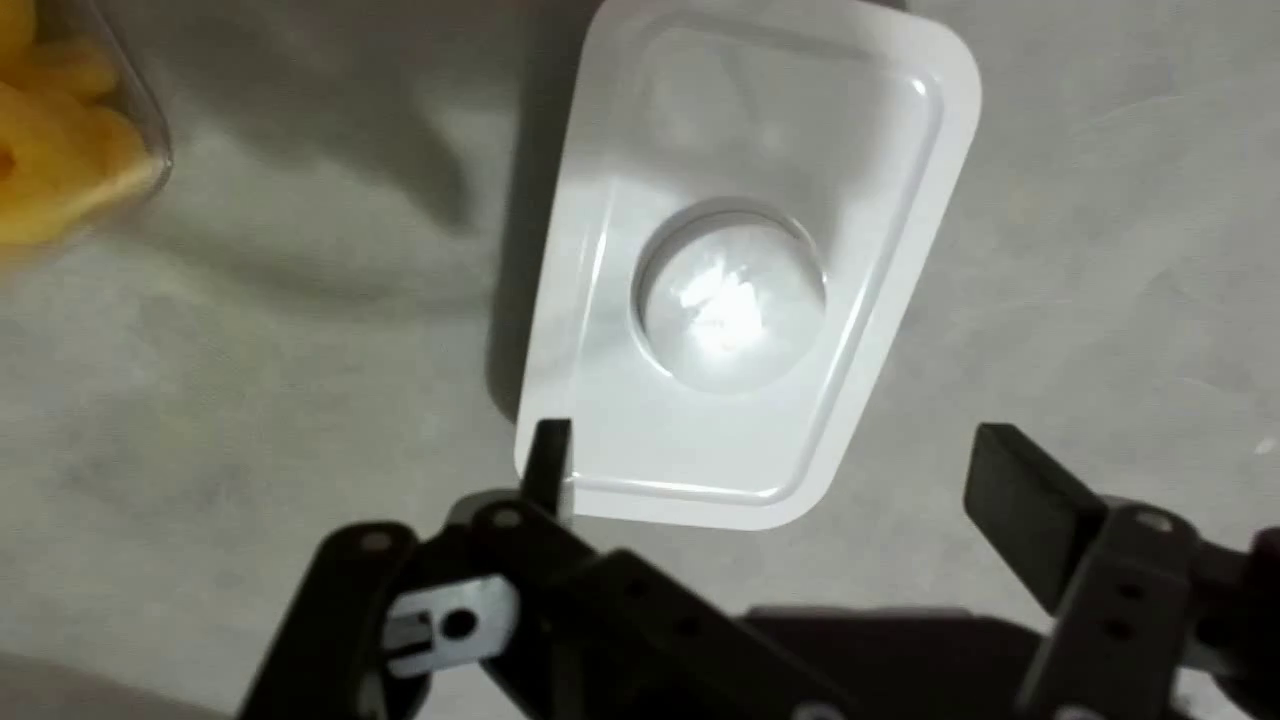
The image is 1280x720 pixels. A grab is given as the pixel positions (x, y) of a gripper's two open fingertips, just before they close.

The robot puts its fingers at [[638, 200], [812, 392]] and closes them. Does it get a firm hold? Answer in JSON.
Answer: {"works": true}

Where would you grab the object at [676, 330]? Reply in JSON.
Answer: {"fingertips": [[619, 366], [853, 239]]}

